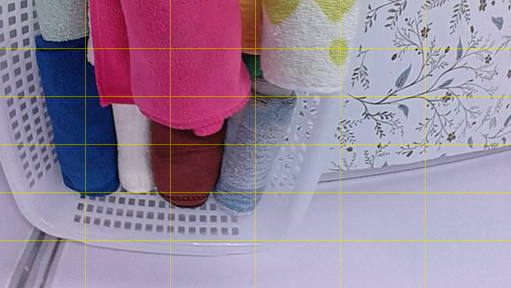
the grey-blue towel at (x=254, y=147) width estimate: 5 cm
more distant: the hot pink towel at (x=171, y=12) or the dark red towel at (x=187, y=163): the dark red towel
